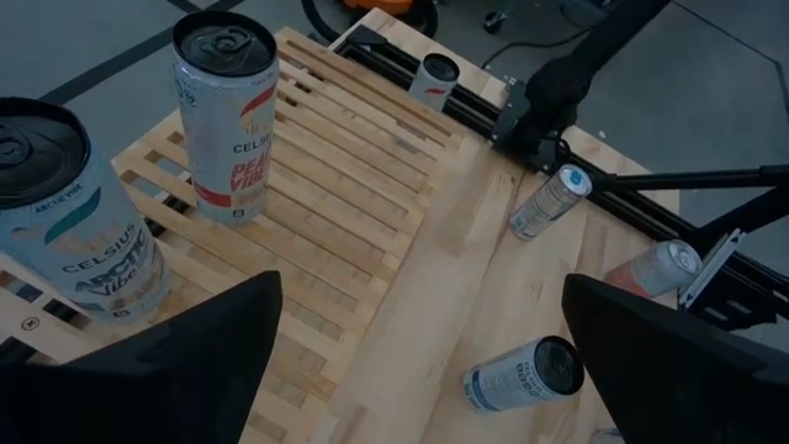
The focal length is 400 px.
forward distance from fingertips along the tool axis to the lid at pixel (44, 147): 2.5 inches
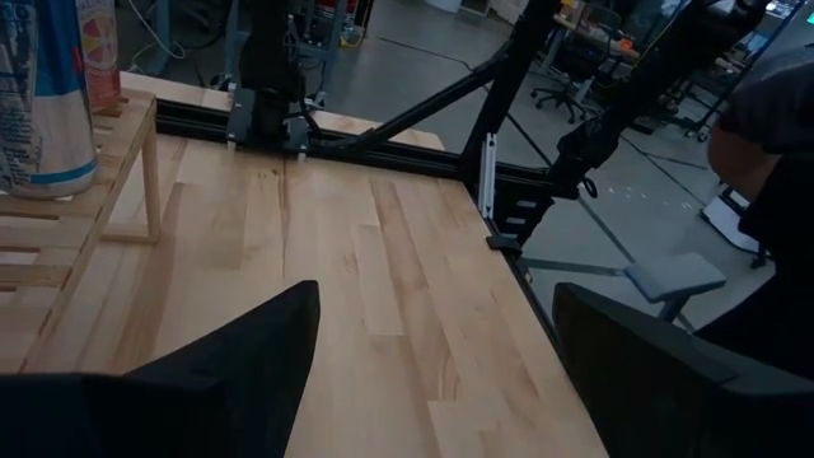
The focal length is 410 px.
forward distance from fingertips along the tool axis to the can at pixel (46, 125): 4.9 inches
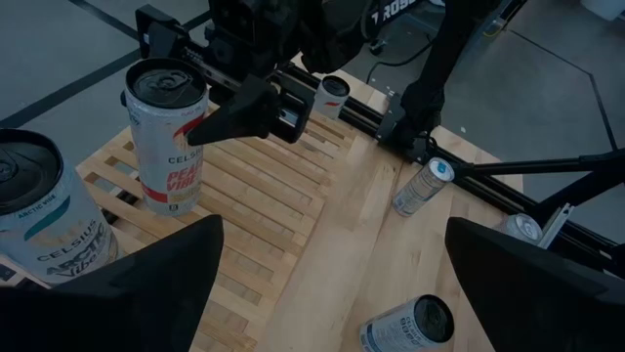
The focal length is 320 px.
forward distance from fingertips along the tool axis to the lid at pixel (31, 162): 2.5 inches
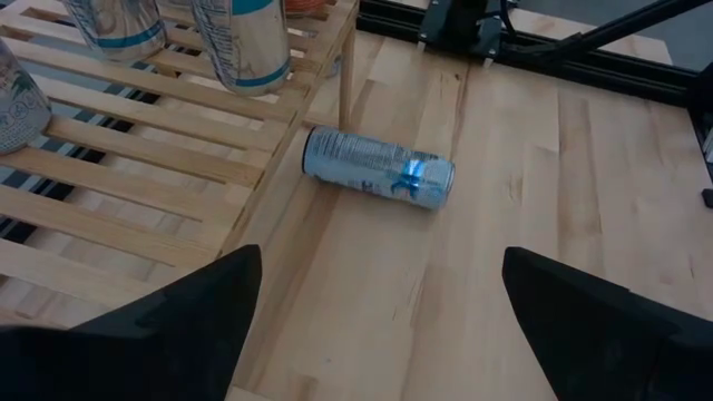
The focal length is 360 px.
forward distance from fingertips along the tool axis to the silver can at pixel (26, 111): 4.1 inches
